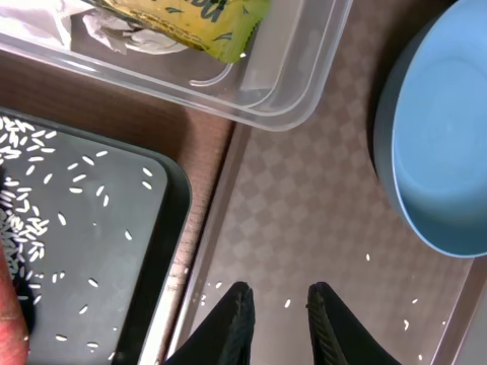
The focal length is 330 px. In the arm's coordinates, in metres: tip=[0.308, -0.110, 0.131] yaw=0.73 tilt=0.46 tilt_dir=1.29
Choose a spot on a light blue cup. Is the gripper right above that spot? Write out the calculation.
Light blue cup: pixel (481, 105)
Going straight down, the gripper lands at: (195, 192)
Error right in the picture: about 0.253 m
Error up in the picture: about 0.061 m
Picture right, in the arm's axes = (cos(yaw), sin(yaw)) = (cos(0.73), sin(0.73)) = (0.745, 0.667)
Picture up, in the arm's axes = (-sin(yaw), cos(yaw)) = (-0.667, 0.745)
Move = error right * picture right + error up * picture up = 0.253 * (0.745, 0.667) + 0.061 * (-0.667, 0.745) = (0.148, 0.214) m
Goal = tip + move = (0.308, -0.110) + (0.148, 0.214) = (0.456, 0.104) m
Distance to move = sqrt(0.148^2 + 0.214^2) = 0.260 m
Lined up (within 0.02 m)? 0.260 >= 0.02, so no
